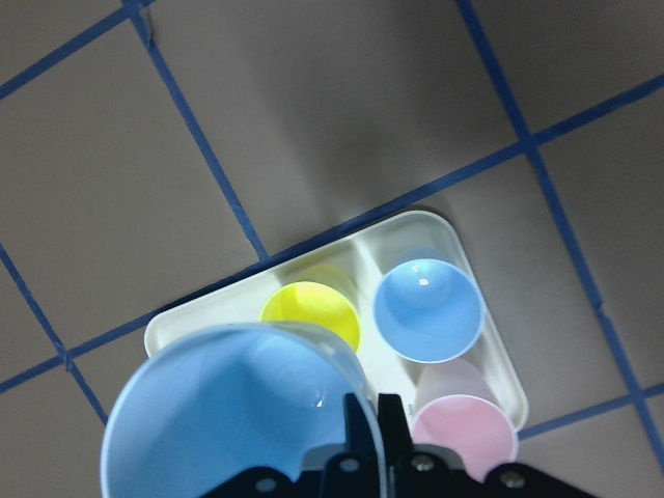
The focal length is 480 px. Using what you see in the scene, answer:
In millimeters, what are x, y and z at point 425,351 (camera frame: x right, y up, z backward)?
(66, -73, -349)

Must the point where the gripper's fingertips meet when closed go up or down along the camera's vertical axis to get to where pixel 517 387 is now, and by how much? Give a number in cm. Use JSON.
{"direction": "down", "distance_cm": 6.2}

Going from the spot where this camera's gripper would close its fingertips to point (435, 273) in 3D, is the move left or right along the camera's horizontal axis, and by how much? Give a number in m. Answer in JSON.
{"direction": "right", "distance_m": 0.067}

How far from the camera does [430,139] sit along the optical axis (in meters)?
0.389

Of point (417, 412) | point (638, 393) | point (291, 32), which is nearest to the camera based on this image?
point (417, 412)

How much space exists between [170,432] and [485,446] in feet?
0.873

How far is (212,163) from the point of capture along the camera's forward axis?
417mm

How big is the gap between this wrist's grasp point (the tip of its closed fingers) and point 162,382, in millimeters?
73

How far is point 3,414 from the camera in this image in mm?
512

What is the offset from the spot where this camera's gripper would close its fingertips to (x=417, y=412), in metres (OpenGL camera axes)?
(0.048, -0.061, -0.193)

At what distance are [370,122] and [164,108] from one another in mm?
177

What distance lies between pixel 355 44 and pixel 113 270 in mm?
298

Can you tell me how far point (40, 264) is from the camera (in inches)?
18.21

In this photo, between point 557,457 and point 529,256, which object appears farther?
point 557,457

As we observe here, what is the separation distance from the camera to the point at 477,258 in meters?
0.406

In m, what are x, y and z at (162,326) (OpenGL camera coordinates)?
(-0.163, -0.071, -0.456)

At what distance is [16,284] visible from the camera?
0.472 m

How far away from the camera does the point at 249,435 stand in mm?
204

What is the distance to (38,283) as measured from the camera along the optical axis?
1.537ft

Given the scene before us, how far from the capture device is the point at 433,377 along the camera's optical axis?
15.42 inches

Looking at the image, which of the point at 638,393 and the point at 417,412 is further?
the point at 638,393

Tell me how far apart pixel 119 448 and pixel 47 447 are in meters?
0.460

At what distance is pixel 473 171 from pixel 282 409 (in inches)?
10.13

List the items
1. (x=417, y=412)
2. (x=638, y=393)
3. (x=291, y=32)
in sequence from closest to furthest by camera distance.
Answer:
(x=417, y=412) < (x=291, y=32) < (x=638, y=393)

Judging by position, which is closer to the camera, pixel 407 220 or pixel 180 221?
pixel 407 220

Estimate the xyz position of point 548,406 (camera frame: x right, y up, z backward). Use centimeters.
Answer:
(19.0, -13.8, -42.9)

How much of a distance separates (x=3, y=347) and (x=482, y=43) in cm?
53.5
